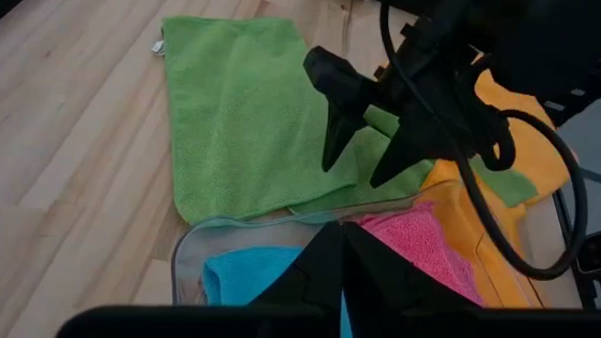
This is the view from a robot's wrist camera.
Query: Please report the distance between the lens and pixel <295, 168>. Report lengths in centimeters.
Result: Looks like 37.0 cm.
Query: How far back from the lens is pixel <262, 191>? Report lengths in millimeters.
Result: The camera is 353 mm from pixel <262, 191>.
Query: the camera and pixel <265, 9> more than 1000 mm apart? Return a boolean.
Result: false
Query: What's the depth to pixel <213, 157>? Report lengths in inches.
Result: The depth is 14.0 in.
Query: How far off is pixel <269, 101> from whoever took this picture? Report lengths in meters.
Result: The camera is 0.400 m from pixel <269, 101>.
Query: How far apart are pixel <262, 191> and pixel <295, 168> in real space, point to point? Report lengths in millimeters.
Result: Straight line: 43 mm.
